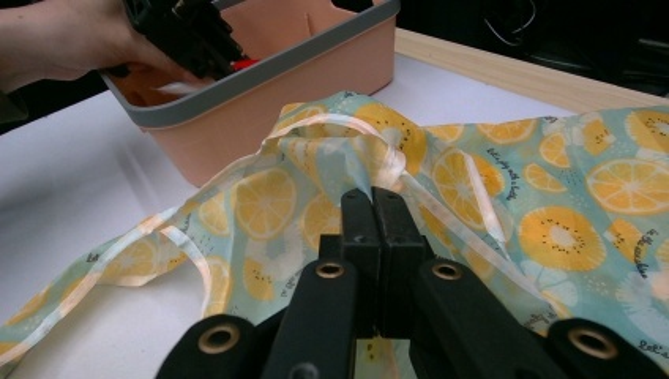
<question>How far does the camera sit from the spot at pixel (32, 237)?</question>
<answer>309 millimetres</answer>
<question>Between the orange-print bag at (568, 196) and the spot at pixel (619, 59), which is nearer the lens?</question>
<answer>the orange-print bag at (568, 196)</answer>
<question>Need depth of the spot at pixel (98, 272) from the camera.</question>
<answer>246 millimetres</answer>
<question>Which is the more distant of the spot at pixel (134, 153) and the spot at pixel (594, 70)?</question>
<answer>the spot at pixel (594, 70)</answer>
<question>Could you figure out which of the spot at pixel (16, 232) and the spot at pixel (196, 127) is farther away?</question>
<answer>the spot at pixel (16, 232)</answer>
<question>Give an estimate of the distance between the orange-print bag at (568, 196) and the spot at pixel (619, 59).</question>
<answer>1456 millimetres</answer>
